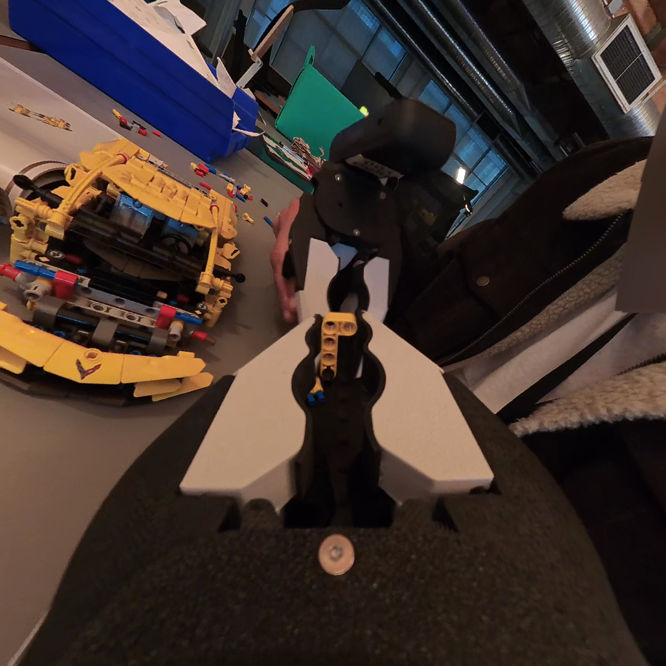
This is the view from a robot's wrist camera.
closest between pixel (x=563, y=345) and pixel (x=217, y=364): pixel (x=217, y=364)
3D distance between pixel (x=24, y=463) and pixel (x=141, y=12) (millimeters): 679
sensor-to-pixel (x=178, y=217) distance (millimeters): 207
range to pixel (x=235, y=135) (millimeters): 551
